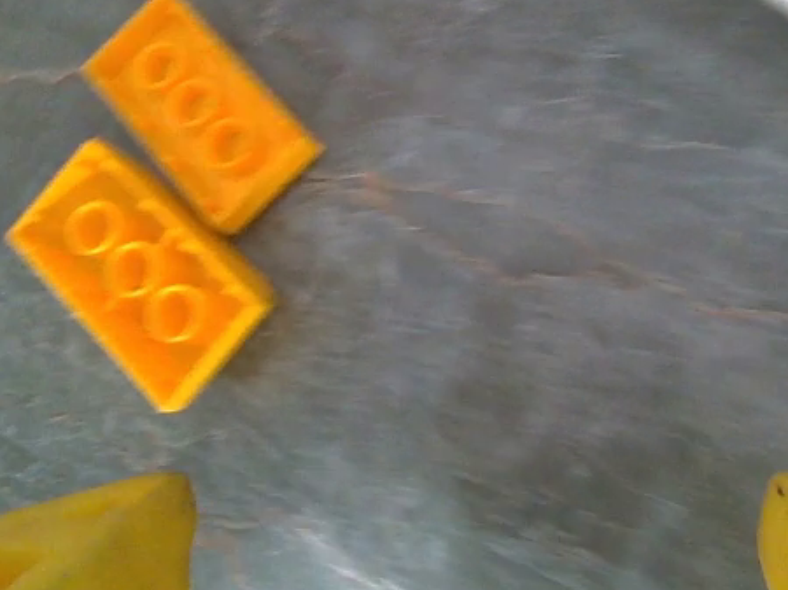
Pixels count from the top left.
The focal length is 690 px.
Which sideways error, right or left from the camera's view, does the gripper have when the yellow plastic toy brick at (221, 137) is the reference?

Right

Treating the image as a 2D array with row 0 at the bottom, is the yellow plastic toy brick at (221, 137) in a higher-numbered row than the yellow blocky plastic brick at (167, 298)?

Yes

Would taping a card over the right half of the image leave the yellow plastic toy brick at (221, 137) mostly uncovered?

Yes

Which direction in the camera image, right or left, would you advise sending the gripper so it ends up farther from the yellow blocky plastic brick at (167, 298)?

Right

